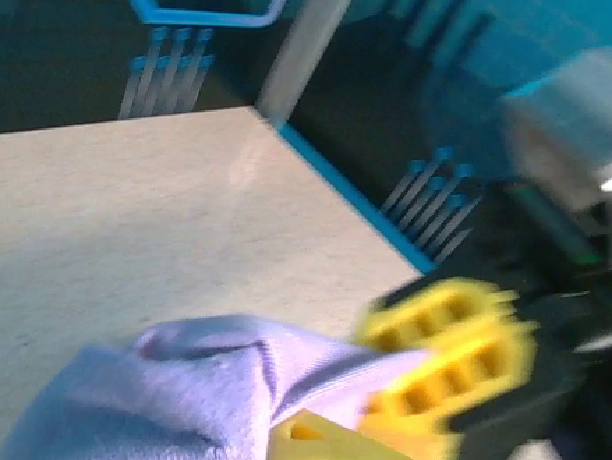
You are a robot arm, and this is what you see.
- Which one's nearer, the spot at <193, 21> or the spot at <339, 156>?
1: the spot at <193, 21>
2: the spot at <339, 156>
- 1
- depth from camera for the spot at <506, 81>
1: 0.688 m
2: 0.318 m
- 1
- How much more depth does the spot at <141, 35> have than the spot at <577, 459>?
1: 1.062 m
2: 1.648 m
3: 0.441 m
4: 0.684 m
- 3
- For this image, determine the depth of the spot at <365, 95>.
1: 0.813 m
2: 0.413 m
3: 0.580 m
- 1
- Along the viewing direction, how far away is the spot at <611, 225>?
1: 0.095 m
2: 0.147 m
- 2
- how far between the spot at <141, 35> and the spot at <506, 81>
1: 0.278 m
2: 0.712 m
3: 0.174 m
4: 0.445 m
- 4
